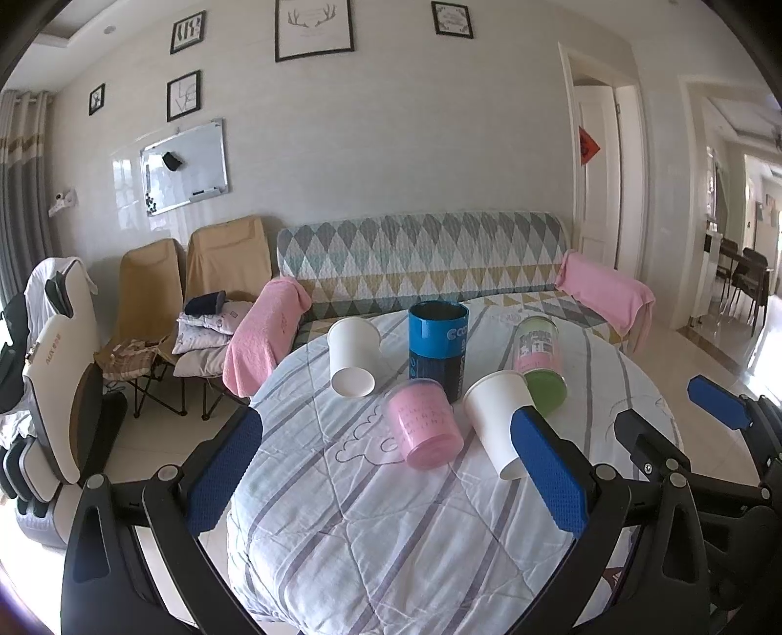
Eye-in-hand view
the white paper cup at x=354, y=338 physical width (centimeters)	6
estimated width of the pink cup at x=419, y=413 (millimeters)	57
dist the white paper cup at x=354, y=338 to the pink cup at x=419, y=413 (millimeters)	149
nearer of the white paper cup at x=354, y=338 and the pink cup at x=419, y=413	pink cup
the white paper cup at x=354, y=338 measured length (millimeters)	103
